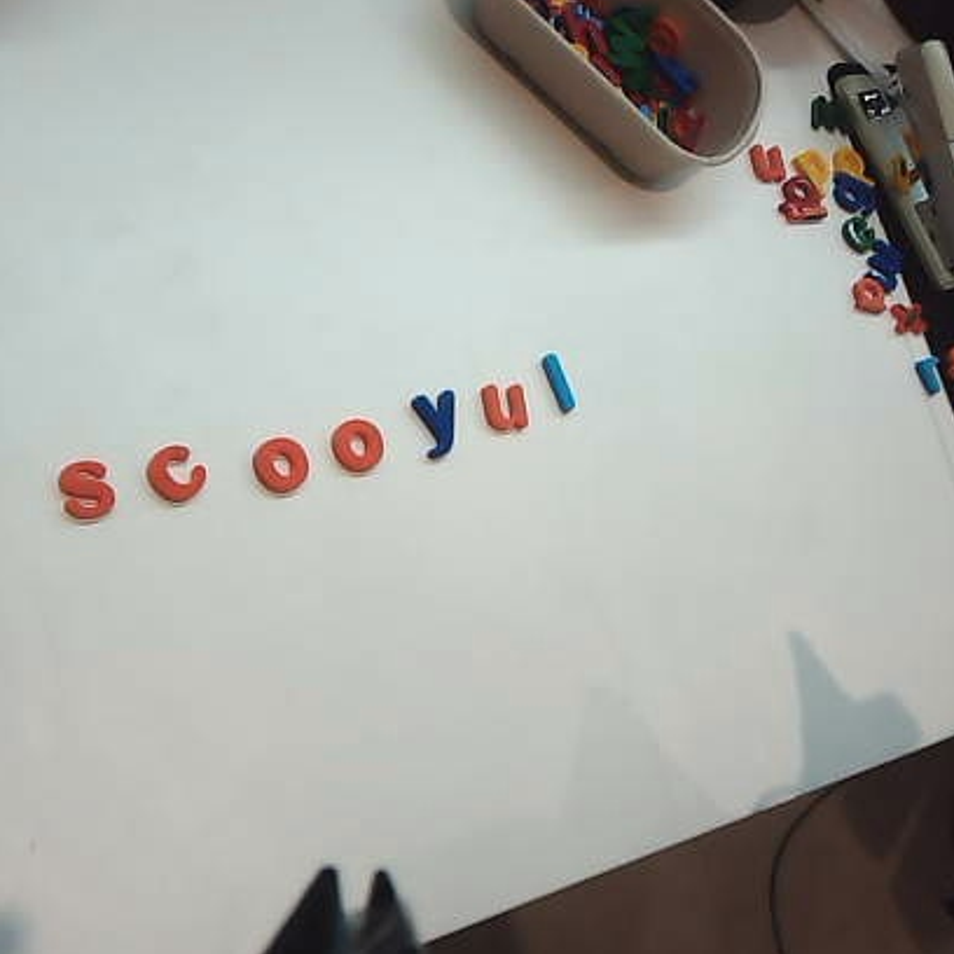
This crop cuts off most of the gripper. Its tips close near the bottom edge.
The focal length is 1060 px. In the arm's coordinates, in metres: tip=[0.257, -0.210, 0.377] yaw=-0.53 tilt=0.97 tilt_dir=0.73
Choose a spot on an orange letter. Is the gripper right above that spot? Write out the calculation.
Orange letter: pixel (90, 494)
Spot straight below the gripper: (31, 918)
Offset right in the image: about -0.005 m, ignoring height (the point only appears right of the landing spot because of the viewpoint)
Offset up in the image: about 0.161 m
Image right, in the arm's axes = (cos(yaw), sin(yaw)) = (cos(-0.53), sin(-0.53)) = (0.863, -0.506)
Image up, in the arm's axes = (-sin(yaw), cos(yaw)) = (0.506, 0.863)
Move = offset right * image right + offset up * image up = -0.005 * (0.863, -0.506) + 0.161 * (0.506, 0.863) = (0.077, 0.141) m
Target = tip + move = (0.257, -0.210) + (0.077, 0.141) = (0.334, -0.069) m
Length of the move = sqrt(0.077^2 + 0.141^2) = 0.161 m
Lined up (within 0.02 m)? 0.161 >= 0.02, so no
